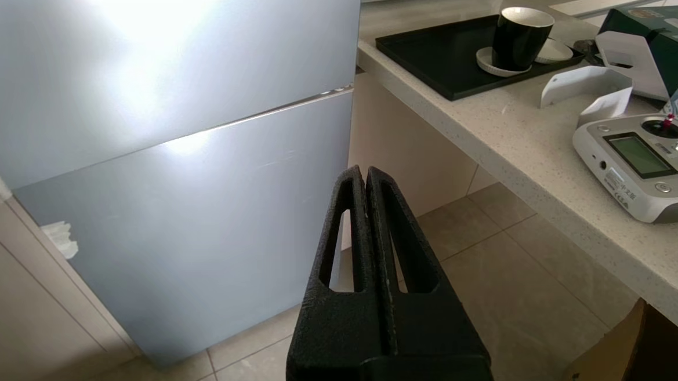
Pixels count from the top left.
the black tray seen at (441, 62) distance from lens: 729 mm.
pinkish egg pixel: Not in view.
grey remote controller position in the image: (638, 166)
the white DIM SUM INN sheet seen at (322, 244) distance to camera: No white DIM SUM INN sheet visible.
